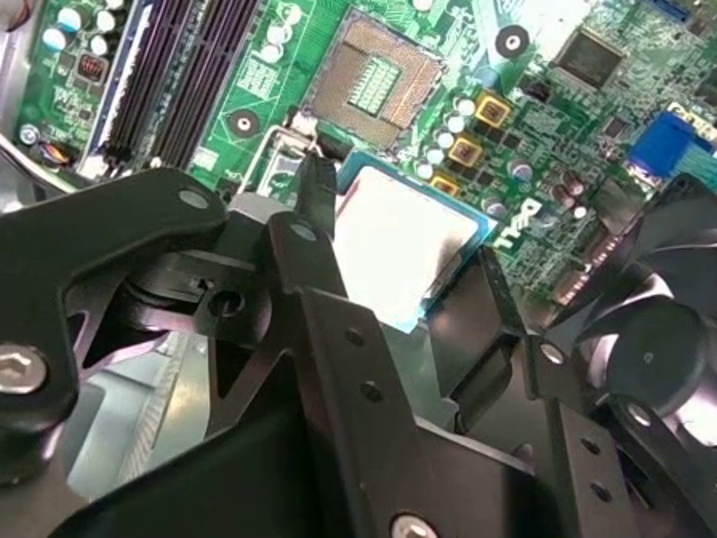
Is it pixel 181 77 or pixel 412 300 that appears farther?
pixel 181 77

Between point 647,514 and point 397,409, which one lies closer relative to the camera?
point 397,409

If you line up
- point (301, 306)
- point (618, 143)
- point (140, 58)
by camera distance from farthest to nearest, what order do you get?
point (618, 143) → point (140, 58) → point (301, 306)

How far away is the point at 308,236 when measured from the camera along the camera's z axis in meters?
0.112

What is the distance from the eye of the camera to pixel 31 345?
2.61 inches

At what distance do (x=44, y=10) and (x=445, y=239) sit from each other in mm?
183

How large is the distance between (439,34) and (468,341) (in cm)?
14.0

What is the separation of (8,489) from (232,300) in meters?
0.052

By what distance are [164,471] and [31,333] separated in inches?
0.83

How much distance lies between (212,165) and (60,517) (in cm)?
20.8

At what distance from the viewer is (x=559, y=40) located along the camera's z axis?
234 mm

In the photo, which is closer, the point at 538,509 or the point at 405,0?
the point at 538,509

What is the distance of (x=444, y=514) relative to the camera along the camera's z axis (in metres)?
0.067

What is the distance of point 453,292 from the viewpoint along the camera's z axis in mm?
152

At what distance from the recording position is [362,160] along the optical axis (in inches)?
5.42

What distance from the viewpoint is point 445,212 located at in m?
0.144

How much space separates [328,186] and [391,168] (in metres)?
0.015

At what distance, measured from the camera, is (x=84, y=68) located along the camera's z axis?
228 millimetres

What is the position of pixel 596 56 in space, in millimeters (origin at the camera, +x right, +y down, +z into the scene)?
(88, -79, 237)

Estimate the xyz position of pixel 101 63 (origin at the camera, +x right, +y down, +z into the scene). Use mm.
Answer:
(-93, -74, 226)

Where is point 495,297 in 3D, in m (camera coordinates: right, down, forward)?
(0.029, 0.006, 0.136)

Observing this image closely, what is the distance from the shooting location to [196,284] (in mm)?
105

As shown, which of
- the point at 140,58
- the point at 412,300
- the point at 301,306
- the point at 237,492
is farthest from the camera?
the point at 140,58
